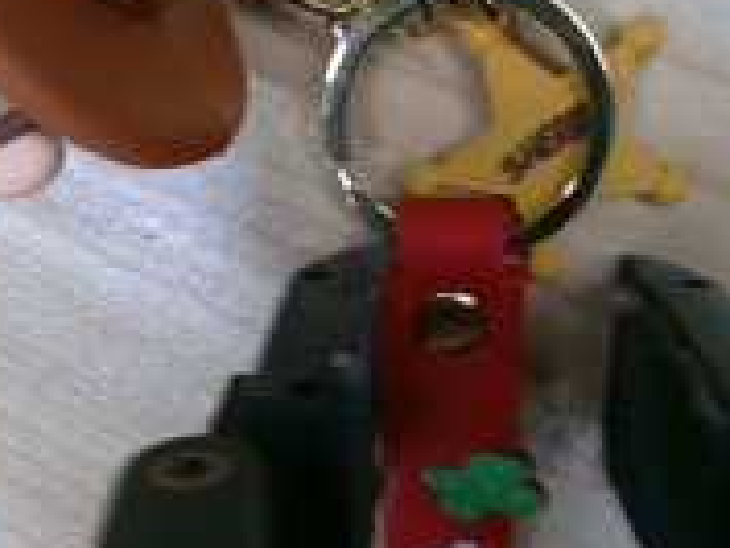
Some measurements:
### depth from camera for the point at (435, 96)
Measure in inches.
It's 3.9 inches away.

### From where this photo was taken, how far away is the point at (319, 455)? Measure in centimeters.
Looks like 7.0 centimeters.

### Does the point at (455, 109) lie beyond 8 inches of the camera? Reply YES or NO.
NO

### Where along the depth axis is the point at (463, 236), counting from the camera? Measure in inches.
It's 3.3 inches away.

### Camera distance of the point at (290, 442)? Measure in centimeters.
Looks like 7.0 centimeters.

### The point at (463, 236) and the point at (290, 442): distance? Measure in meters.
Estimated: 0.026 meters.

